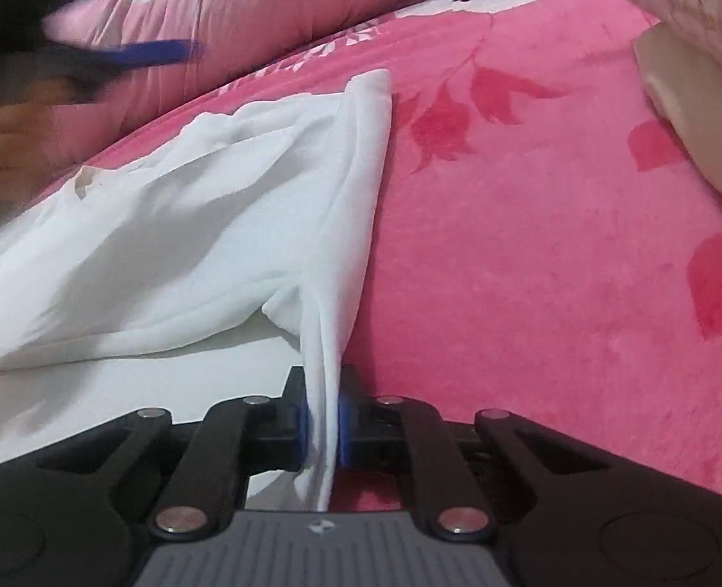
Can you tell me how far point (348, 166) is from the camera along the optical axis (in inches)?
8.17

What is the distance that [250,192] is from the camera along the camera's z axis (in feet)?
0.738

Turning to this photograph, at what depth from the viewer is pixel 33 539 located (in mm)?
45

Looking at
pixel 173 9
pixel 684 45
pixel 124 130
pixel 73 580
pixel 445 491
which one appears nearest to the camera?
pixel 73 580

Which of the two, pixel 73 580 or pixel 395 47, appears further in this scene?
pixel 395 47

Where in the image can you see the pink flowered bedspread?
(538, 229)

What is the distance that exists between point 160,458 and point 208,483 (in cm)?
1.9

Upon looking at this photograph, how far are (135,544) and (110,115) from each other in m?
0.587

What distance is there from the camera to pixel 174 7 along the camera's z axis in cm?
42.5

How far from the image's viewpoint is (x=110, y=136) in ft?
1.736

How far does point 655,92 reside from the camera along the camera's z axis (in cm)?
18.0

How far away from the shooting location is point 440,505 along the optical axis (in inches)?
2.46

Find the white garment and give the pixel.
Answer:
(198, 216)

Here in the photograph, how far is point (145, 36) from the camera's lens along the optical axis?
440 mm

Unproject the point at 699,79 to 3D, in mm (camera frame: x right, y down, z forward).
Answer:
(149, -89, 154)

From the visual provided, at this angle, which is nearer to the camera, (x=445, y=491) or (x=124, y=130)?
(x=445, y=491)

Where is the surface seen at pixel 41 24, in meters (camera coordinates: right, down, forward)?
(-0.146, -0.124, 0.161)

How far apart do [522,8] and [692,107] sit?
0.217 metres
